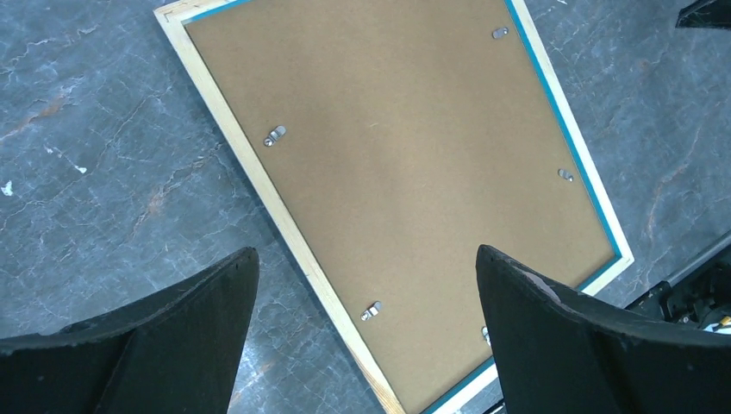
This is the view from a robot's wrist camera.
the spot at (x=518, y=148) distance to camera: 39.8 cm.
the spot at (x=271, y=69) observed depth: 32.1 cm.
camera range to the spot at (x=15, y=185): 27.2 cm.
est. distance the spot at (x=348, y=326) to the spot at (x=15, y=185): 27.8 cm.
